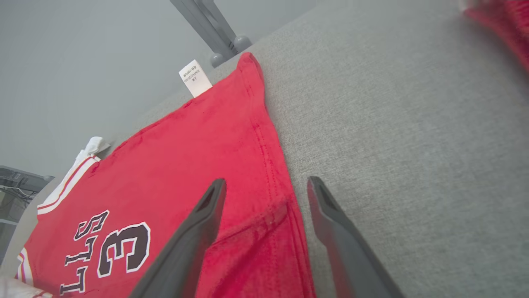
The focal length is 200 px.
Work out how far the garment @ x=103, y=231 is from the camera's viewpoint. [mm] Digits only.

213

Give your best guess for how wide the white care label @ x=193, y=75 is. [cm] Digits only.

2.5

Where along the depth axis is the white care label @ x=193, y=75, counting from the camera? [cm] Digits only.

21.7

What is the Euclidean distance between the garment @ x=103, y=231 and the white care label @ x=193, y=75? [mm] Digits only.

190

